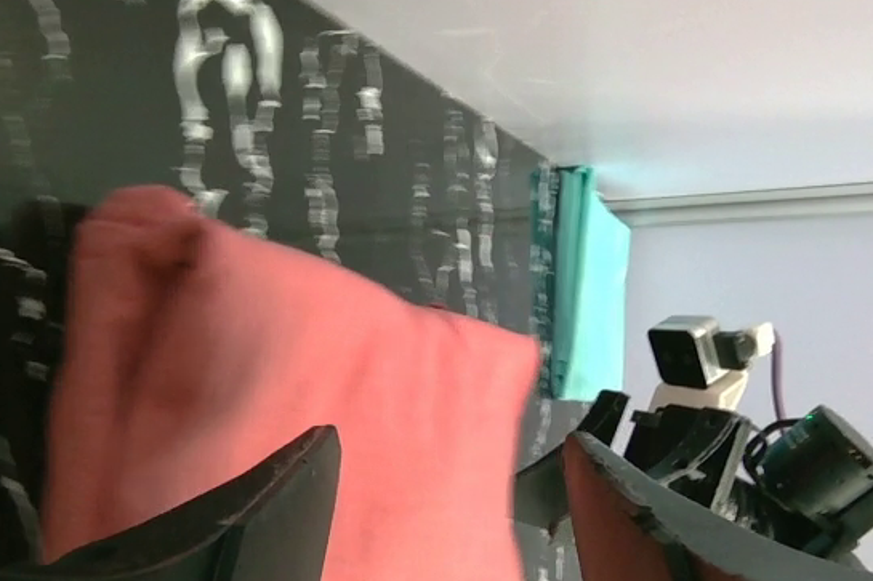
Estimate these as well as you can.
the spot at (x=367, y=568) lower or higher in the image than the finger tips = Lower.
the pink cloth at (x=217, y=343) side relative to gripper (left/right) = Left.
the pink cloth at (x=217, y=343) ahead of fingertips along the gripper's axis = 0.6 centimetres.
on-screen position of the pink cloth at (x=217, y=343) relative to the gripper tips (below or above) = Above.
